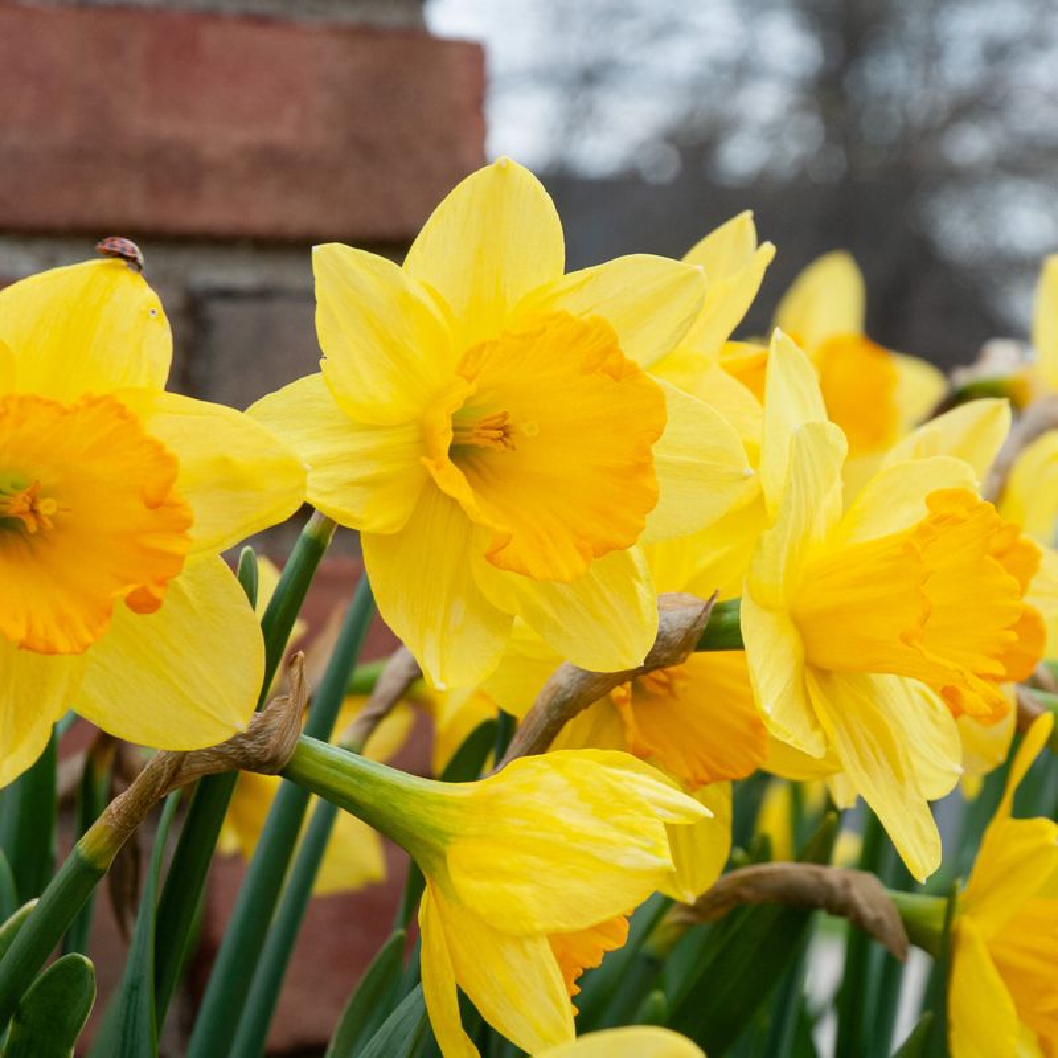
Q1. will need to grip the yellow petal at column 565, row 843, how wide is it
I need it in cm. Reply in plain English.
A1. About 2.7 cm across.

Q2. Find the true width of the flower center at column 549, row 445. I need it in cm. Reply in plain English.
A2. It measures about 4.5 cm.

Q3. will need to grip the stamen at column 486, row 433, how wide is it
I need it in cm. Reply in plain English.
A3. About 0.6 cm.

Q4. Tell me how long the yellow daffodil at column 881, row 611 is, end to end. I need it in cm. Reply in plain English.
A4. Best guess, 9.7 cm.

